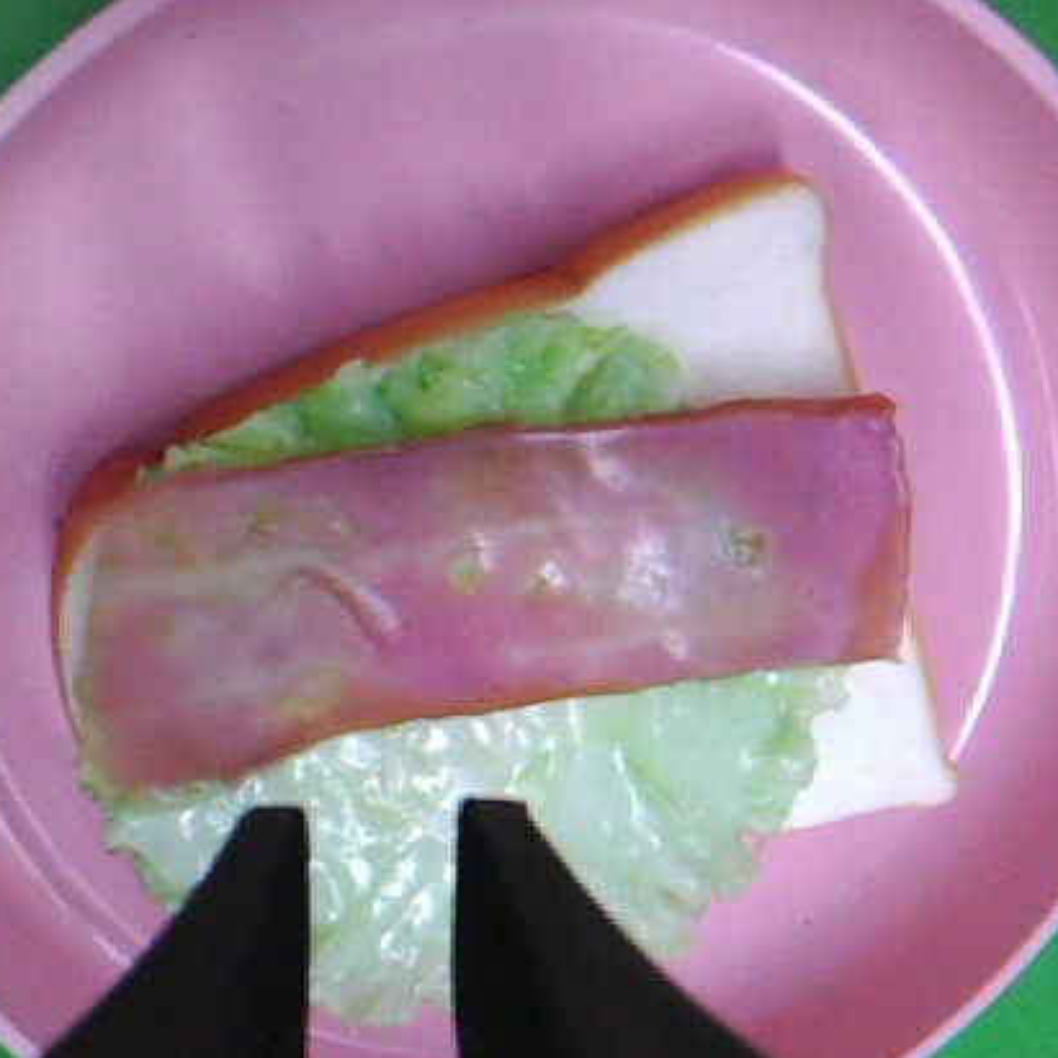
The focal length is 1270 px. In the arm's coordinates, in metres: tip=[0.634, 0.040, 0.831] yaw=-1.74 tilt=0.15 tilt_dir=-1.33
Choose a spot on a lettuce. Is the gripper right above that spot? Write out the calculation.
Lettuce: at (588, 783)
Spot straight below the gripper: (305, 642)
Offset right in the picture ~ 0.045 m
Offset up in the picture ~ -0.026 m
Picture right, in the arm's axes = (cos(yaw), sin(yaw)) = (cos(-1.74), sin(-1.74)) = (-0.168, -0.986)
Picture up, in the arm's axes = (-sin(yaw), cos(yaw)) = (0.986, -0.168)
Move = offset right * picture right + offset up * picture up = 0.045 * (-0.168, -0.986) + (-0.026) * (0.986, -0.168) = (-0.033, -0.040) m
Goal = tip + move = (0.634, 0.040) + (-0.033, -0.040) = (0.601, 0.000) m
Length of the move = sqrt((-0.033)**2 + (-0.040)**2) = 0.052 m
Lined up (within 0.02 m)? 0.052 >= 0.02, so no
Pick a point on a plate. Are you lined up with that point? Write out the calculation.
Plate: at (333, 178)
Spot straight below the gripper: (305, 642)
Offset right in the picture ~ 0.006 m
Offset up in the picture ~ 0.063 m
Picture right, in the arm's axes = (cos(yaw), sin(yaw)) = (cos(-1.74), sin(-1.74)) = (-0.168, -0.986)
Picture up, in the arm's axes = (-sin(yaw), cos(yaw)) = (0.986, -0.168)
Move = offset right * picture right + offset up * picture up = 0.006 * (-0.168, -0.986) + 0.063 * (0.986, -0.168) = (0.061, -0.017) m
Goal = tip + move = (0.634, 0.040) + (0.061, -0.017) = (0.695, 0.023) m
Length of the move = sqrt(0.061**2 + (-0.017)**2) = 0.063 m
Lined up (within 0.02 m)? 0.063 >= 0.02, so no
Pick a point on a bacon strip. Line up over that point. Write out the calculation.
Bacon strip: at (498, 590)
Spot straight below the gripper: (305, 642)
Offset right in the picture ~ 0.028 m
Offset up in the picture ~ 0.007 m
Picture right, in the arm's axes = (cos(yaw), sin(yaw)) = (cos(-1.74), sin(-1.74)) = (-0.168, -0.986)
Picture up, in the arm's axes = (-sin(yaw), cos(yaw)) = (0.986, -0.168)
Move = offset right * picture right + offset up * picture up = 0.028 * (-0.168, -0.986) + 0.007 * (0.986, -0.168) = (0.002, -0.029) m
Goal = tip + move = (0.634, 0.040) + (0.002, -0.029) = (0.636, 0.011) m
Length of the move = sqrt(0.002**2 + (-0.029)**2) = 0.029 m
Already lined up (within 0.02 m)? 0.029 >= 0.02, so no
